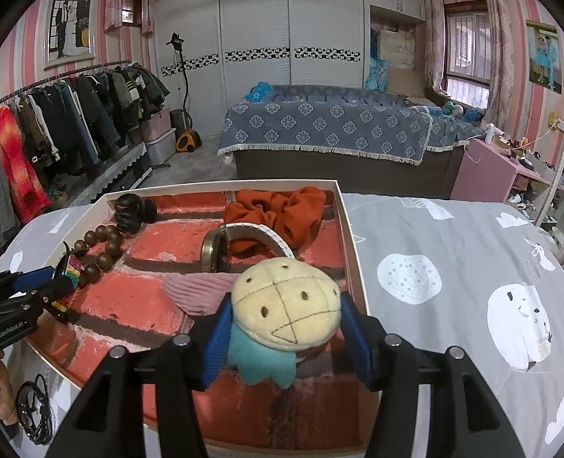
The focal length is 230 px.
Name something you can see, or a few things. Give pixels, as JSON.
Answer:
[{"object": "plush hair tie", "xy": [284, 308]}, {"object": "brass-ended band", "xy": [212, 253]}]

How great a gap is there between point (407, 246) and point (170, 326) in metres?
0.219

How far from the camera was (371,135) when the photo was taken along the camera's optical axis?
1.227 m

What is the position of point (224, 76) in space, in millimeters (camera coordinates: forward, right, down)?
(2605, -798, -2116)

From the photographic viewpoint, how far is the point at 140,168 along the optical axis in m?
2.034

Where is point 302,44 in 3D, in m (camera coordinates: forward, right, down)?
(2.317, 0.261, -2.467)

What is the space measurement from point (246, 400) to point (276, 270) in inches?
3.29

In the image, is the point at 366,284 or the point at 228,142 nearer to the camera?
the point at 366,284

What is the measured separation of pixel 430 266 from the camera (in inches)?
6.84

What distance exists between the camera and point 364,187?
4.835 feet

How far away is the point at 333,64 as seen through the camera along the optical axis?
247.7 centimetres

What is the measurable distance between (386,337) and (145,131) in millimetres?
2842

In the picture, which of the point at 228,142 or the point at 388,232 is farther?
the point at 228,142

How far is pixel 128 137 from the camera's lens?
1.836 metres

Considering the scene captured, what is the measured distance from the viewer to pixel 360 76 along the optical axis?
100.67 inches

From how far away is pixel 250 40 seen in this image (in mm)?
2280

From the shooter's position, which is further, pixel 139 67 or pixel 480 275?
pixel 139 67

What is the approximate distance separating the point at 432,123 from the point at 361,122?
0.507 metres
